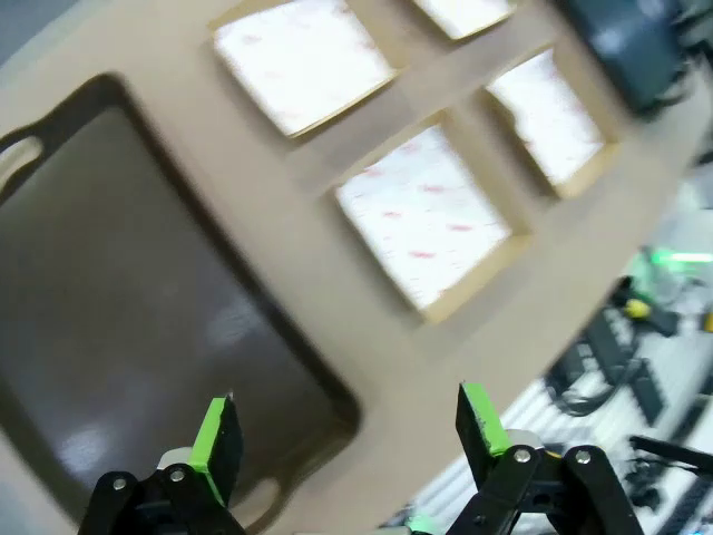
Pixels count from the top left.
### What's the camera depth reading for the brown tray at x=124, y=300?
Approximately 29.8 cm

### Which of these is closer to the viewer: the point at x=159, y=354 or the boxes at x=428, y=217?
The point at x=159, y=354

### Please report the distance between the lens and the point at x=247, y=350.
Approximately 31.8 cm

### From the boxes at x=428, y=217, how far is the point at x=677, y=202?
Approximately 62.5 cm

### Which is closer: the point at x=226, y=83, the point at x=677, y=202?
The point at x=226, y=83

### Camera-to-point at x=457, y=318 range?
Approximately 36.2 cm

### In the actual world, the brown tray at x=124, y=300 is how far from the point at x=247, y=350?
Approximately 11.4 cm

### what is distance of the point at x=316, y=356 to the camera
Approximately 32.2 cm

